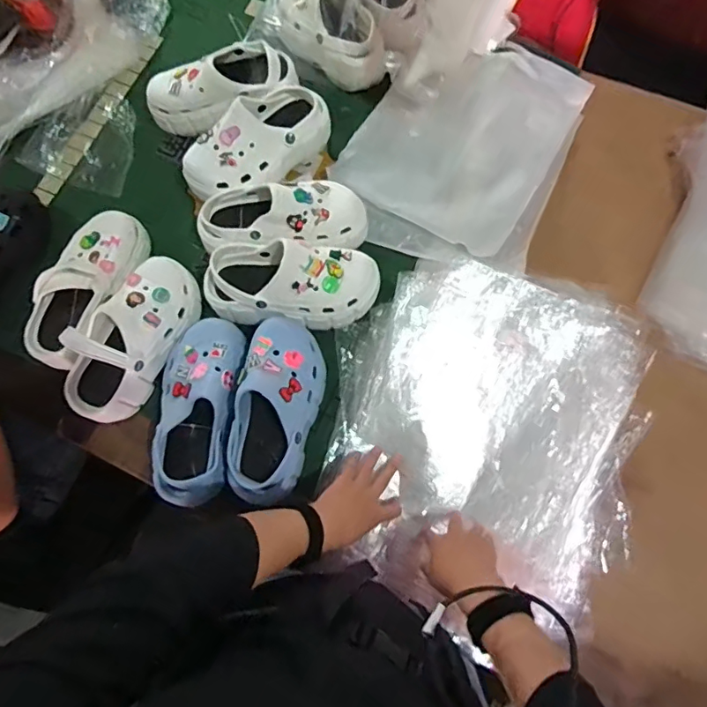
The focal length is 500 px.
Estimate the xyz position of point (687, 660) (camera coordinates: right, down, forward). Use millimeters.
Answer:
(423, 389, 637)

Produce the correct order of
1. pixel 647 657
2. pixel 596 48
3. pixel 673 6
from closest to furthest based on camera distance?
1. pixel 647 657
2. pixel 673 6
3. pixel 596 48

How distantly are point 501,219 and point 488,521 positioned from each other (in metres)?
0.448

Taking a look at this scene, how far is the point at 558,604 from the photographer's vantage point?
0.614 metres

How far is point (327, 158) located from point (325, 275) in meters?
0.270

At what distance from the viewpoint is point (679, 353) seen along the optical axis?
720mm

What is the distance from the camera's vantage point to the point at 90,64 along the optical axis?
86.0 centimetres

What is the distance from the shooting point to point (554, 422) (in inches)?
25.71

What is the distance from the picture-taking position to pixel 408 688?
1.313ft

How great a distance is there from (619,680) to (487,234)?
2.048ft

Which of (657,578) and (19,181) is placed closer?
(657,578)

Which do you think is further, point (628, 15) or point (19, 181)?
point (628, 15)

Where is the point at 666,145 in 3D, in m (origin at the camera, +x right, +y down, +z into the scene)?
(0.514, -0.343, 0.826)

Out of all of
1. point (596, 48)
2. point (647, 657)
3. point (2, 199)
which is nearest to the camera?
point (647, 657)

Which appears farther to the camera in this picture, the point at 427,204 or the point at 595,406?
the point at 427,204

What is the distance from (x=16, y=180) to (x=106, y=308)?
0.351 m

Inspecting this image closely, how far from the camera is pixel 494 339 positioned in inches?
27.03

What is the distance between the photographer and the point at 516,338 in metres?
0.683

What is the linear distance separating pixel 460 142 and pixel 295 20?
1.125ft

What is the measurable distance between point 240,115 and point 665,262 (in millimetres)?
672

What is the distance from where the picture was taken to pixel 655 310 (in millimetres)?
739

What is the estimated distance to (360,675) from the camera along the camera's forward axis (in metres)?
0.398

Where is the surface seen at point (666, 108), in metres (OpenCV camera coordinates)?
(0.518, -0.406, 0.834)
